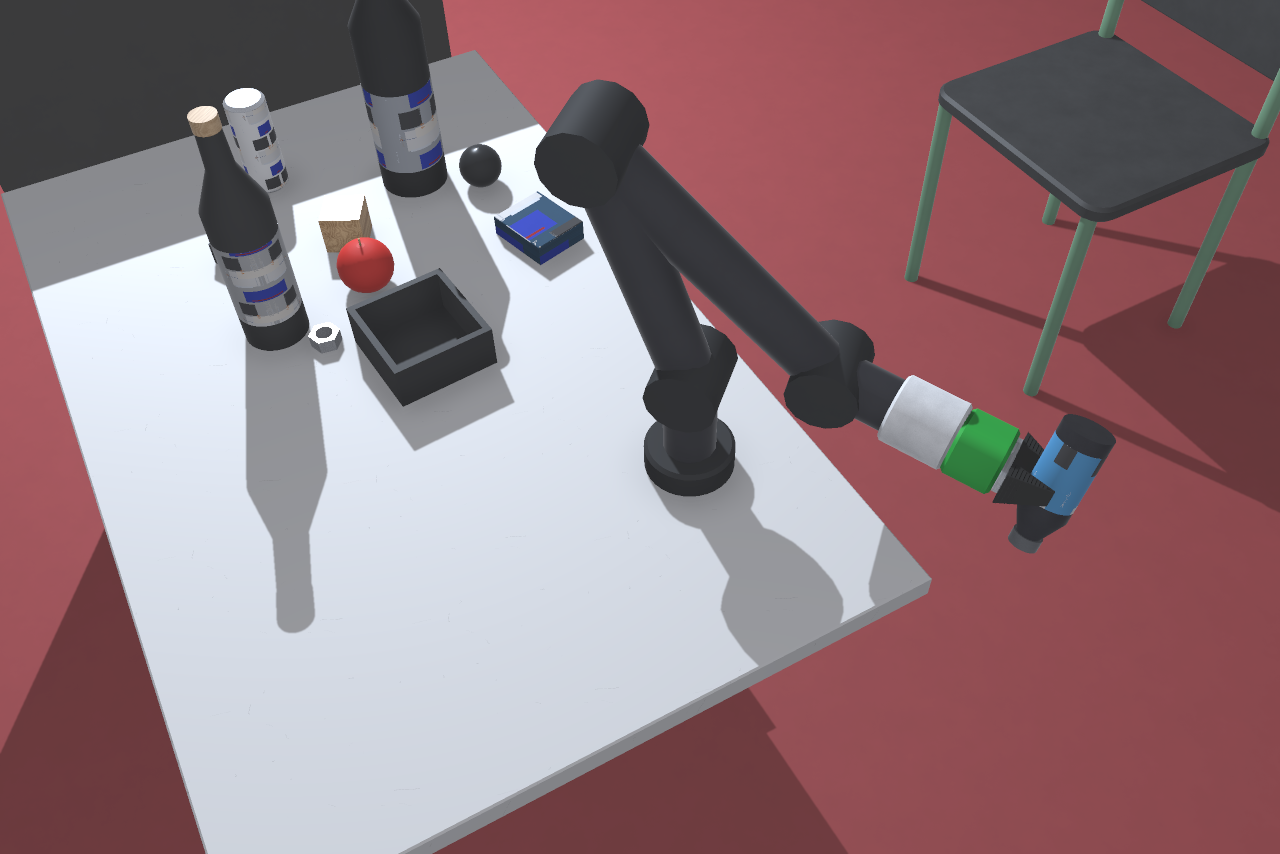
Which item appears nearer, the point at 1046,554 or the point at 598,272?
the point at 598,272

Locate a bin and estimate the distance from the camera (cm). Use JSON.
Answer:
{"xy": [420, 331], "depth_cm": 139.9}

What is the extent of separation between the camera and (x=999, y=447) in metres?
1.082

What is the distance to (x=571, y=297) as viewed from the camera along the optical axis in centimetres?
143.8

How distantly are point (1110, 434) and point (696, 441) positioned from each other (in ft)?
1.288

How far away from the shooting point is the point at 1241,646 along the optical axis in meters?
1.909

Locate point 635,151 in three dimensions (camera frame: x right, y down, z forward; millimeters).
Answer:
(-4, -231, 981)

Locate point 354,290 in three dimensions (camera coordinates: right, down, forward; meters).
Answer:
(-0.349, -0.167, 1.432)

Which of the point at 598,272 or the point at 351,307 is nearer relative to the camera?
the point at 351,307

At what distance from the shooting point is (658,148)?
111.40 inches

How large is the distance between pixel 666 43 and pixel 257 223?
2100 millimetres

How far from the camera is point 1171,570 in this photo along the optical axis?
2008 mm

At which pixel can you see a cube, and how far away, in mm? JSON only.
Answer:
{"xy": [344, 220], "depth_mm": 1464}

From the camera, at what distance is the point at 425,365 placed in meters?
1.302

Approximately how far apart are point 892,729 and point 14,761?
1366 mm

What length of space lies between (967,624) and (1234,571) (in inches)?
19.03

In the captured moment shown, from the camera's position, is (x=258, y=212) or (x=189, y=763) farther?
(x=258, y=212)

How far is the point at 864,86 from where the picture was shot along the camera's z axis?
2986 millimetres

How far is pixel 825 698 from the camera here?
6.111ft
